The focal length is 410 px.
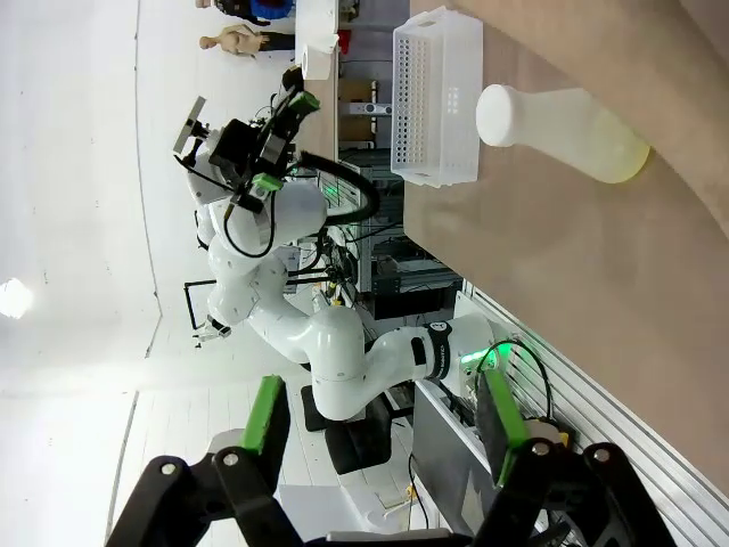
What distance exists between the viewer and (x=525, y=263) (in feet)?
1.793

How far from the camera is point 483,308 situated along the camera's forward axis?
0.888 meters

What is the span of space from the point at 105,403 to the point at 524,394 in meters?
3.654

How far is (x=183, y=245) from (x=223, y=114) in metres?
1.523

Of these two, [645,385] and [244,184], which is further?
[244,184]

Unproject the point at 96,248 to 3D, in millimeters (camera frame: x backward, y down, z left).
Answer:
(-4023, -350, 3055)

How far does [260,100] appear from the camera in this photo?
418.9cm

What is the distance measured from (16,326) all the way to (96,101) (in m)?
2.896

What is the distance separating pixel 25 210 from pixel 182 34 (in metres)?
2.680

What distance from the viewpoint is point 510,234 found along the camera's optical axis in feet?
1.889

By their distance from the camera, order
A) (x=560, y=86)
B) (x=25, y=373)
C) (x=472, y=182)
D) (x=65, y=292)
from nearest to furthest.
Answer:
(x=560, y=86) < (x=472, y=182) < (x=25, y=373) < (x=65, y=292)

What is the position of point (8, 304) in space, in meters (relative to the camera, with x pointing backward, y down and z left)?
(-3.725, 0.306, 4.380)

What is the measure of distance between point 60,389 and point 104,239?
1740 millimetres

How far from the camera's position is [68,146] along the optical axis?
3586 millimetres

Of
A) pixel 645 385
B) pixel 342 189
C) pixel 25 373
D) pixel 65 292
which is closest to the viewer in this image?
pixel 645 385

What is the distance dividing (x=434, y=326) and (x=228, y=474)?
0.774 m

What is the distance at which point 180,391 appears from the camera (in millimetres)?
3405

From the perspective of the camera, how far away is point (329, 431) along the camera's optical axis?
8.630ft

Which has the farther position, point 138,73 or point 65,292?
point 65,292

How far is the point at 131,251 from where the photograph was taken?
164.35 inches

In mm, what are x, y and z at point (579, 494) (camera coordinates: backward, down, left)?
(-92, 58, -58)

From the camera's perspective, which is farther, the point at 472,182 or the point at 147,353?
the point at 147,353

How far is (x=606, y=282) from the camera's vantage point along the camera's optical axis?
1.338 ft
